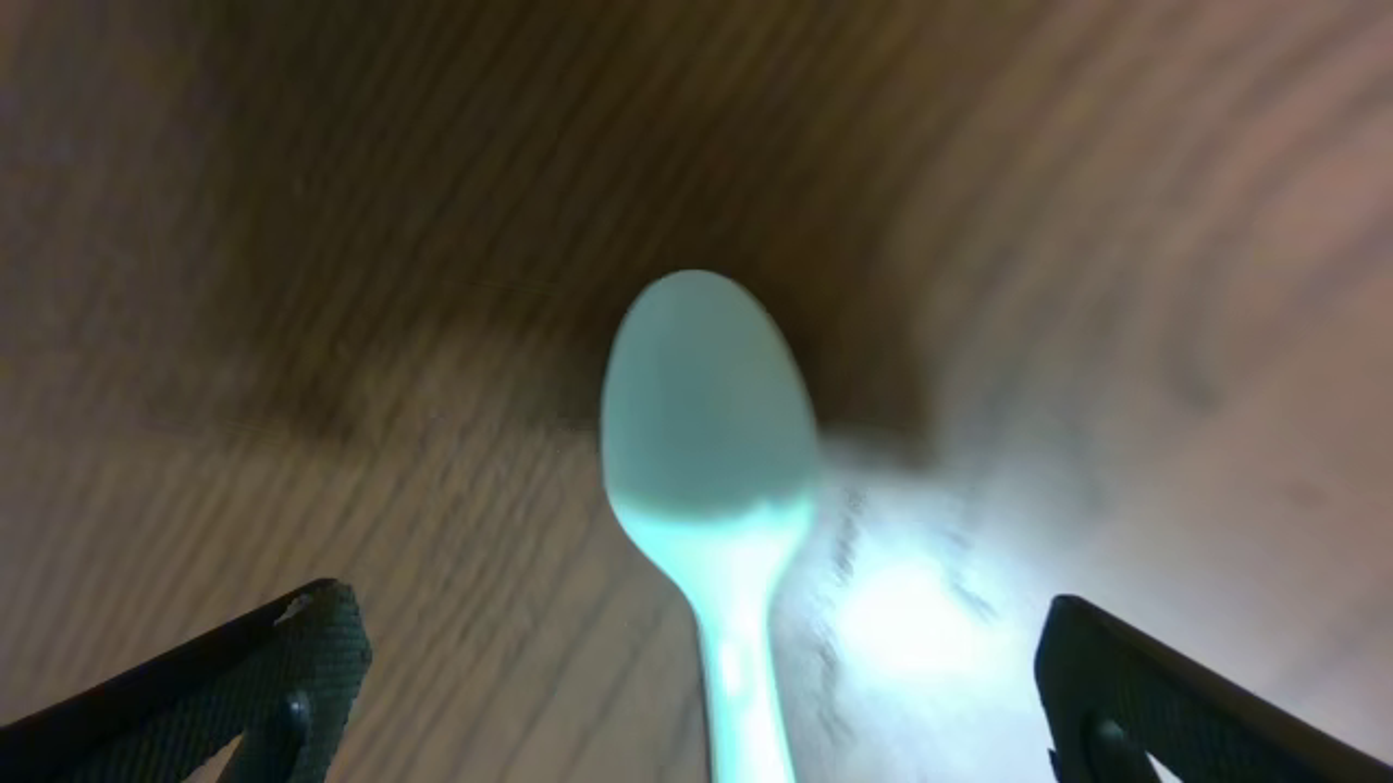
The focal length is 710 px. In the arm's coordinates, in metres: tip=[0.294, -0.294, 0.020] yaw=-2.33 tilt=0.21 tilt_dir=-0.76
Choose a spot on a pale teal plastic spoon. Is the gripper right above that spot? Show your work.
Pale teal plastic spoon: pixel (708, 433)
Where the gripper would land: (689, 570)
Offset right in the image ≈ 0.003 m
Offset up in the image ≈ 0.024 m
Image right, in the arm's axes = (cos(yaw), sin(yaw)) = (cos(-2.33), sin(-2.33)) = (-0.688, -0.725)
Image up, in the arm's axes = (-sin(yaw), cos(yaw)) = (0.725, -0.688)
Move = offset right · image right + offset up · image up = 0.003 · (-0.688, -0.725) + 0.024 · (0.725, -0.688) = (0.015, -0.019) m
New position = tip + move = (0.294, -0.294) + (0.015, -0.019) = (0.309, -0.313) m
Distance to move = √(0.015² + (-0.019)²) = 0.024 m
Lined up (within 0.02 m)? 0.024 ≥ 0.02, so no
